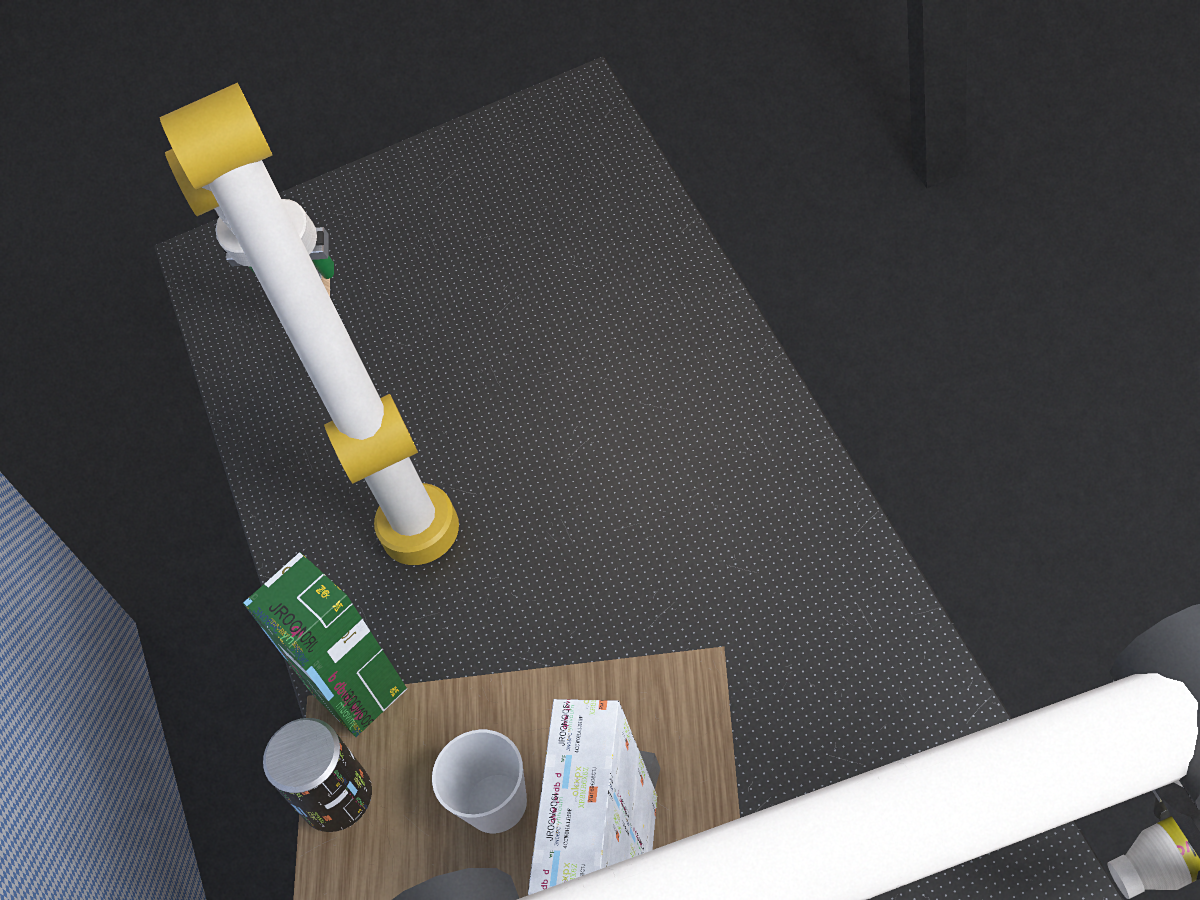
viewer distance to the can near <317, 774> - 1.49 m
viewer distance to the bottle near <1156, 861> - 1.21 m
viewer distance to the cup near <481, 780> - 1.57 m
viewer distance to the box near <590, 794> - 1.32 m
viewer distance to pixel <512, 283> - 1.92 m
